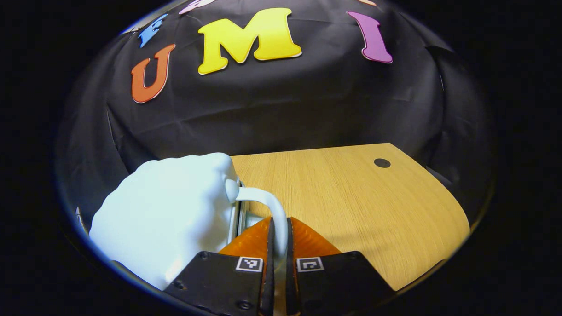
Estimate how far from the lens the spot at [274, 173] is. Looks like 37.6cm.
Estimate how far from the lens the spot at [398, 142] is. Looks like 46.4cm.
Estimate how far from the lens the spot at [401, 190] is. Looks like 23.7cm.
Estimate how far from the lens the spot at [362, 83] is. Looks like 35.9cm.
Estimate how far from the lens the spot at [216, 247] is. Looks like 10.1cm.
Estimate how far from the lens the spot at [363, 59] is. Looks like 30.8cm.
